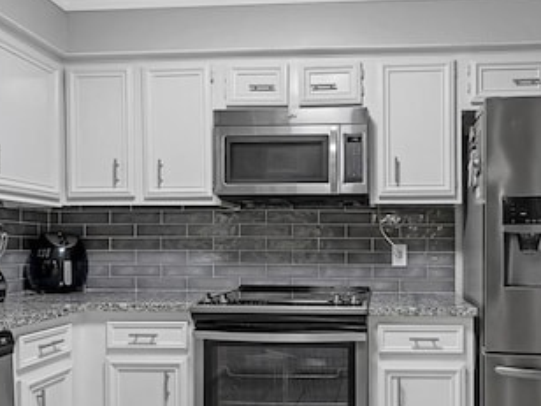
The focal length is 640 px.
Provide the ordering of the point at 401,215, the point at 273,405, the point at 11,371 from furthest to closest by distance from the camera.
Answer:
the point at 401,215 > the point at 273,405 > the point at 11,371

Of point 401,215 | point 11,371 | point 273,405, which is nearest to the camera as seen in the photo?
point 11,371

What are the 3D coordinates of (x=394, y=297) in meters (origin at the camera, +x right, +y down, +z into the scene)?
(0.62, 0.47, 3.09)

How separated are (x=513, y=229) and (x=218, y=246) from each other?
165 cm

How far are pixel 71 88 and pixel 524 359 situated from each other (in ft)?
8.41

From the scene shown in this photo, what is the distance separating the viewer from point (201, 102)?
330cm

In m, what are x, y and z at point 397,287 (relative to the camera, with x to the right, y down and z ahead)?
(0.69, 0.46, 3.36)

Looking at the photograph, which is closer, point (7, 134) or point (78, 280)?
point (7, 134)

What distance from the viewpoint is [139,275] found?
3.63 meters

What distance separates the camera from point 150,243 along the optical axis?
3.63 meters

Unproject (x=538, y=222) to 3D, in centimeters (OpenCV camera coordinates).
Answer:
(109, 8, 249)

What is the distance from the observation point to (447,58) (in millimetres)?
3110

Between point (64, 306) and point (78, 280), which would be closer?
point (64, 306)

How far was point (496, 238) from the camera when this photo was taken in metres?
2.55

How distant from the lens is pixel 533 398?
96.6 inches

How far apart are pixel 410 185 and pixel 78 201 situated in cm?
169

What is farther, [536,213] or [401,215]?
[401,215]

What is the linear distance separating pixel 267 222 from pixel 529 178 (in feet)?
4.85

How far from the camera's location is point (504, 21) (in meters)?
3.03

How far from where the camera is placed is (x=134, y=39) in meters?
3.34

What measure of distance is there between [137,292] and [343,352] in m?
1.36

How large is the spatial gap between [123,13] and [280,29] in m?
0.79

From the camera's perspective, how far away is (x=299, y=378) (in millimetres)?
2748
